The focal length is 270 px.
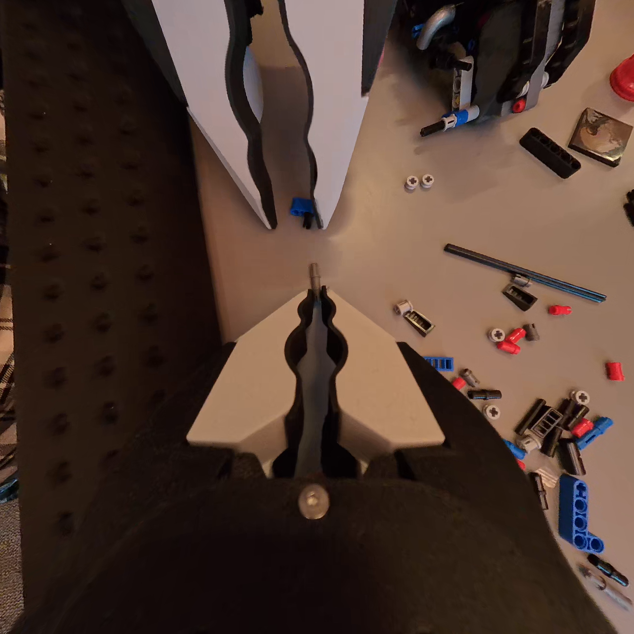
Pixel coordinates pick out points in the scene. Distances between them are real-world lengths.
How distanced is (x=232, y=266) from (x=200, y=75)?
85 millimetres

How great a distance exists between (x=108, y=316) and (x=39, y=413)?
0.173 ft

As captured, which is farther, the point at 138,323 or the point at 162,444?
the point at 138,323

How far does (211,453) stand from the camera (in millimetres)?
61

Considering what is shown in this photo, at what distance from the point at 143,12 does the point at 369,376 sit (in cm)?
14.2

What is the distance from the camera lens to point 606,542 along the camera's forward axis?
0.445ft

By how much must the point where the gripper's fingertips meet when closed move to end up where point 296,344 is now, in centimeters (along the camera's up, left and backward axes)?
(-2.5, 0.8, 5.2)

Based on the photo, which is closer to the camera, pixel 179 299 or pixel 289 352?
pixel 289 352

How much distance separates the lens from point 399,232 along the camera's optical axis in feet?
0.542

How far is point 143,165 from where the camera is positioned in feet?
0.487

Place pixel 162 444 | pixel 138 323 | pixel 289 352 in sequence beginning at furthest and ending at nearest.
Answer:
pixel 138 323 → pixel 289 352 → pixel 162 444

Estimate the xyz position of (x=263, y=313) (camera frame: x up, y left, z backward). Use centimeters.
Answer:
(0.2, 3.1, -15.5)

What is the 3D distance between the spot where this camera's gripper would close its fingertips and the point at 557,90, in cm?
22.1

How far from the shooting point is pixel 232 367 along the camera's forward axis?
84 mm

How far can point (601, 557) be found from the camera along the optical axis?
0.135 m

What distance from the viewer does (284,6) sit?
85 mm

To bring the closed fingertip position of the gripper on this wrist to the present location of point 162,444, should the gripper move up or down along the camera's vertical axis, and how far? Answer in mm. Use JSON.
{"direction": "down", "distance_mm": 45}

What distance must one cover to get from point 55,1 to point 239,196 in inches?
6.44

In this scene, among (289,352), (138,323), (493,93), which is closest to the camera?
(289,352)

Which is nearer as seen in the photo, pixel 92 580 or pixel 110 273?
pixel 92 580

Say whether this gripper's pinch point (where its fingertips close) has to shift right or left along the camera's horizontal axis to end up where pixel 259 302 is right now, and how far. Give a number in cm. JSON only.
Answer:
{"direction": "left", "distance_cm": 3.4}

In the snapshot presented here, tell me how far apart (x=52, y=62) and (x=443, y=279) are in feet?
0.871

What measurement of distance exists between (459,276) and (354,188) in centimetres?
8.6

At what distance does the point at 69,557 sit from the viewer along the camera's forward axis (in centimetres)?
11.5

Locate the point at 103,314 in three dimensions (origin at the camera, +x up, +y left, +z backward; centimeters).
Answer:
(0.1, 10.7, -13.3)

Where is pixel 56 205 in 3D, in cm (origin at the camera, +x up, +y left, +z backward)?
(6.0, 14.0, -14.3)

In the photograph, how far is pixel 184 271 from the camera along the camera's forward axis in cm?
14.2
